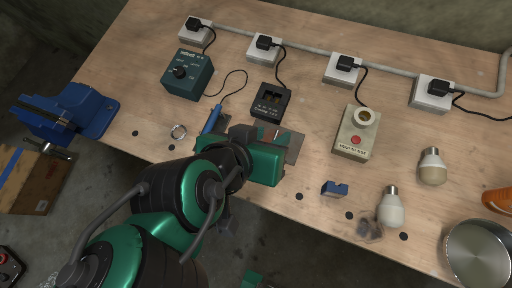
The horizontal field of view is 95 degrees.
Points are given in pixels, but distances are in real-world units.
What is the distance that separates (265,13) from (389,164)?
59.1cm

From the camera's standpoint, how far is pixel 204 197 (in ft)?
0.679

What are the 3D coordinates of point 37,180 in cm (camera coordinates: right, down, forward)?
(-130.9, 21.9, 142.0)

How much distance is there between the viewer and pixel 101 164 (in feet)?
5.271

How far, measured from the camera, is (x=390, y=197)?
20.26 inches

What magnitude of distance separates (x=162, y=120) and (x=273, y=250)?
101.4 centimetres

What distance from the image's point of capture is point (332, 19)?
2.429ft

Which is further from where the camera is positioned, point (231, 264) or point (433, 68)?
point (231, 264)

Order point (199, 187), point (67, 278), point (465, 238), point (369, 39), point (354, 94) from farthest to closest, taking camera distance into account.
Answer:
1. point (369, 39)
2. point (354, 94)
3. point (465, 238)
4. point (199, 187)
5. point (67, 278)

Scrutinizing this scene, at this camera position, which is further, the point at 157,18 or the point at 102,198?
the point at 102,198

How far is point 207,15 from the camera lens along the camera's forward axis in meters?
0.790

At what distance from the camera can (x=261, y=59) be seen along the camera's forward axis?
679 millimetres

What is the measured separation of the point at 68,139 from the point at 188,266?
0.637 meters

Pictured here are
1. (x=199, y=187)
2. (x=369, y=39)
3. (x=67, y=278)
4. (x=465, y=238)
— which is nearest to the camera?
(x=67, y=278)

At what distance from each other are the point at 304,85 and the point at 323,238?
998 millimetres

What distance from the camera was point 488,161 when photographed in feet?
1.842

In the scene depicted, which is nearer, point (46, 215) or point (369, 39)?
point (369, 39)

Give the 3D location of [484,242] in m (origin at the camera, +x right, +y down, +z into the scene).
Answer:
(0.479, 0.207, 0.497)

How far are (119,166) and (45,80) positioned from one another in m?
1.049

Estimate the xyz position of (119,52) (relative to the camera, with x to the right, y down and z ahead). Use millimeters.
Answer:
(-443, -297, 769)

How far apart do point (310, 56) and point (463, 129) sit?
435 millimetres

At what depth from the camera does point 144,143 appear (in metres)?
0.654

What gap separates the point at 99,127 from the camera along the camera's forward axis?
26.23 inches
